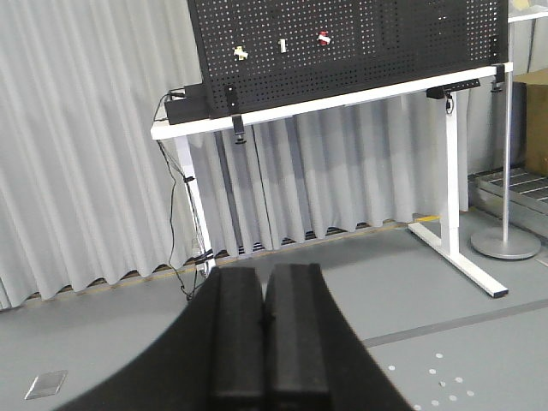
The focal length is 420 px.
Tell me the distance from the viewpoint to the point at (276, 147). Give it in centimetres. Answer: ~206.2 cm
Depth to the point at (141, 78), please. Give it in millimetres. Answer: ~1924 mm
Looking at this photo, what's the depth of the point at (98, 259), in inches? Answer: ~83.4 in
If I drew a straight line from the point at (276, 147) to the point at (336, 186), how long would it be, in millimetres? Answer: ~386 mm
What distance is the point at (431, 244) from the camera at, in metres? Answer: ~2.003 m
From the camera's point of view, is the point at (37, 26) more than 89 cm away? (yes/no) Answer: Yes
